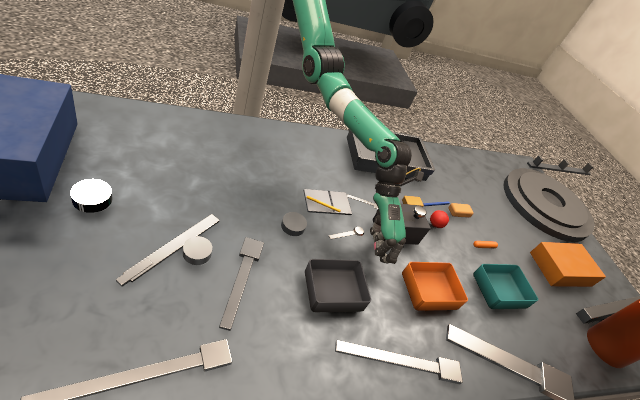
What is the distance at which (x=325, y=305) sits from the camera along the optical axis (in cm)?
90.3

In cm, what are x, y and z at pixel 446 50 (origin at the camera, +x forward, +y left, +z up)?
(472.5, -152.0, 179.7)

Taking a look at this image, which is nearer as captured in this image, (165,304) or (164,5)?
(165,304)

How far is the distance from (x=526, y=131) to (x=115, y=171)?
4030 millimetres

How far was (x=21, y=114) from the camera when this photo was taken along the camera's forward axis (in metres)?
0.905

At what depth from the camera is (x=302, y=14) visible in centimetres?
111.5

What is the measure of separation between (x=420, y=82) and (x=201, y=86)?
2282 millimetres

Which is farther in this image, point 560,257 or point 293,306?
point 560,257

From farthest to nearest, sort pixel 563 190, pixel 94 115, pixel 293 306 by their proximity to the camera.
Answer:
pixel 563 190 → pixel 94 115 → pixel 293 306

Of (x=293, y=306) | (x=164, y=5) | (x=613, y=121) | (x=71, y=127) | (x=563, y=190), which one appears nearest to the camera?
(x=293, y=306)

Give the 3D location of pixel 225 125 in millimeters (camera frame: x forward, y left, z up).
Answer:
(1302, 313, 247)

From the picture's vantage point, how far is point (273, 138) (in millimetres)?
1330

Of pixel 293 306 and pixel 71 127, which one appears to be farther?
pixel 71 127

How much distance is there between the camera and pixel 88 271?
2.738 ft

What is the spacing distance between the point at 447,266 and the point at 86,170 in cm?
100.0

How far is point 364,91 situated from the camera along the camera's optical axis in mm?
3381

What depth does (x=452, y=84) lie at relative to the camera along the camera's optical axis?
4.284 meters

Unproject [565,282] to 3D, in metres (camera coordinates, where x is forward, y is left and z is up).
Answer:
(1.222, -0.763, -0.256)

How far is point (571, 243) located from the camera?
1.315 metres

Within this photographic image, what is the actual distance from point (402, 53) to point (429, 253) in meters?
3.661

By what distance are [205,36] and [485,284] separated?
125.94 inches

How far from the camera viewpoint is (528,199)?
57.32 inches

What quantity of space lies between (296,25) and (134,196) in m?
3.646
